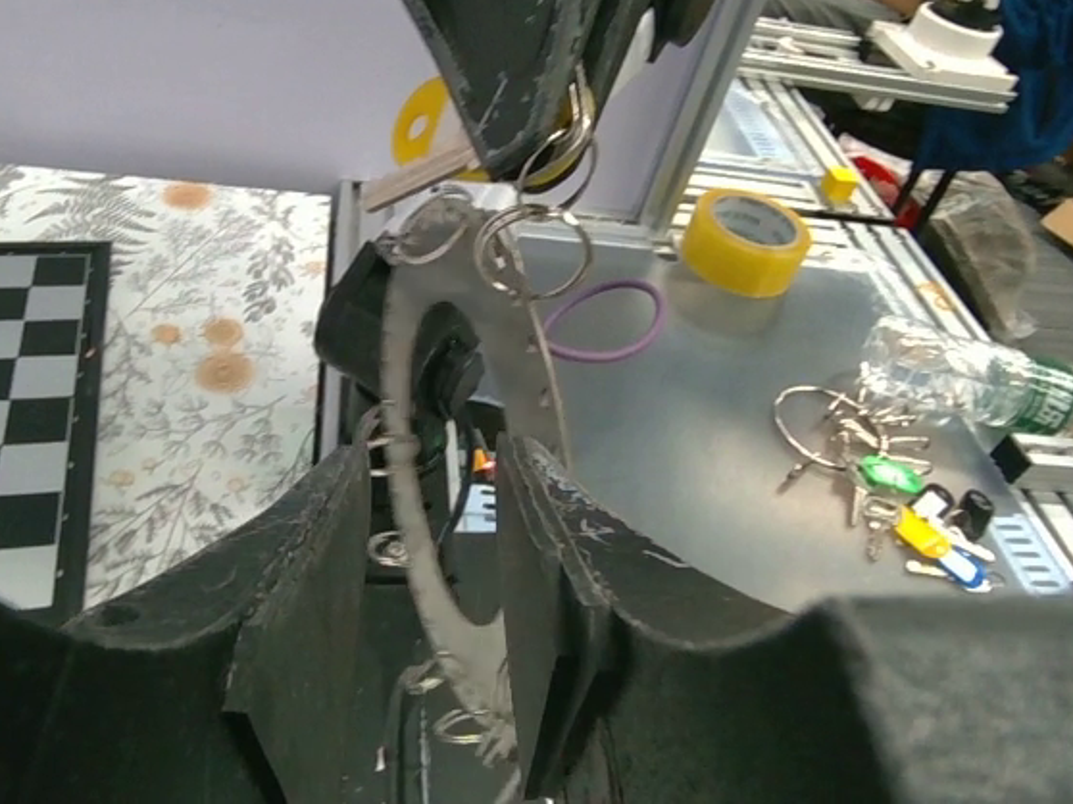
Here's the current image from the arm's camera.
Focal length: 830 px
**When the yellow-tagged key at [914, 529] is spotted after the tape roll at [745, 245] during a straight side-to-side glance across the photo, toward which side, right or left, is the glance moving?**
right

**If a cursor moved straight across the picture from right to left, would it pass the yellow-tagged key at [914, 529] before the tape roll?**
yes

